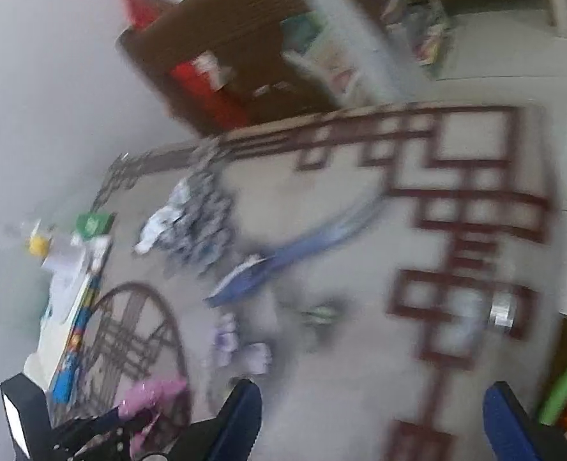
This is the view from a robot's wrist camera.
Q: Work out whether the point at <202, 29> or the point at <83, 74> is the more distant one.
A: The point at <83, 74>, it's more distant.
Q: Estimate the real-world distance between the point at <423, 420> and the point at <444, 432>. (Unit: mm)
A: Around 17 mm, point to point.
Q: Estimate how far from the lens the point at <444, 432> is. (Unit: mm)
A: The depth is 208 mm.
